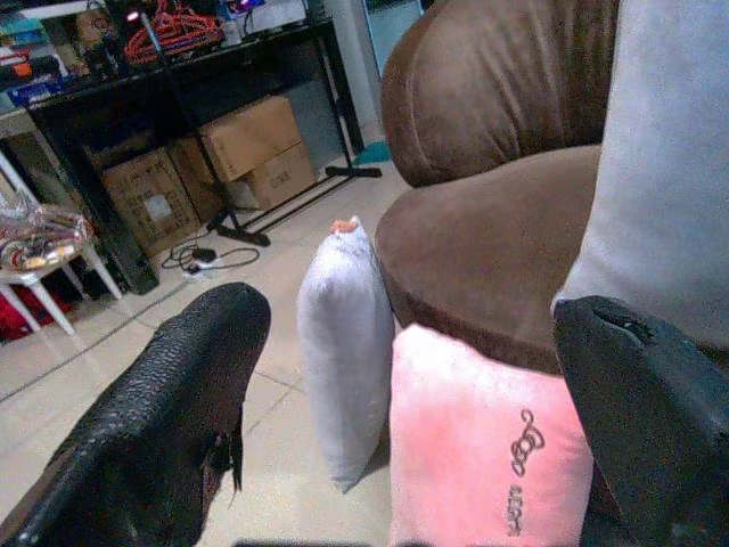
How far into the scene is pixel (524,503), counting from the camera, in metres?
approx. 0.454m
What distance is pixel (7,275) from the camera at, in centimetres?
approx. 151.6cm
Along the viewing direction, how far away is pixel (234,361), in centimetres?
approx. 8.2cm
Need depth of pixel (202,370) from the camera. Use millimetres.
approx. 70mm
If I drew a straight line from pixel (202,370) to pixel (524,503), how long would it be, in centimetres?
approx. 47.2cm
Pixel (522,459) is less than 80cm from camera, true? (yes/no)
yes
